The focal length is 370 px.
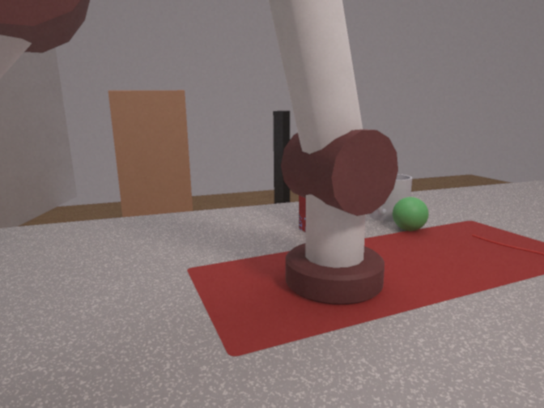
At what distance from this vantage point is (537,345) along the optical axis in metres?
0.34

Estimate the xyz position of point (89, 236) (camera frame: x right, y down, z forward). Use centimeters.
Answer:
(-31.7, 5.7, 63.9)

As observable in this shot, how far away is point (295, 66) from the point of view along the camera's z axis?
36.3 cm

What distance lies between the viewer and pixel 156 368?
31.0 centimetres

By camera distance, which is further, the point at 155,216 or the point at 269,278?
the point at 155,216

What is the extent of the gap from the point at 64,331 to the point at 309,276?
255 millimetres

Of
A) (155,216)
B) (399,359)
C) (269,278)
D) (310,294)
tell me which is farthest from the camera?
(155,216)

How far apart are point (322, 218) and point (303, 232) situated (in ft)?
0.78

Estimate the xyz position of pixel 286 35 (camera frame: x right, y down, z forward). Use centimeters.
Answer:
(1.4, -16.0, 35.5)

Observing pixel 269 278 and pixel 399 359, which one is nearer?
pixel 399 359

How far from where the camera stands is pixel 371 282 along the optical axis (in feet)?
1.34

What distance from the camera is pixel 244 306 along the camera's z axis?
0.41m

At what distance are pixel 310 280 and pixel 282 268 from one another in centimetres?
9.9

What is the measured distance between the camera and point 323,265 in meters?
0.42

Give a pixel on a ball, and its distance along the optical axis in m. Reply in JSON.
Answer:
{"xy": [410, 214], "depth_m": 0.620}

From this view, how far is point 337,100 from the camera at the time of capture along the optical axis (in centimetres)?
36.8

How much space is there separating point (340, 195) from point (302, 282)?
0.11 m

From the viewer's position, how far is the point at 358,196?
387 millimetres
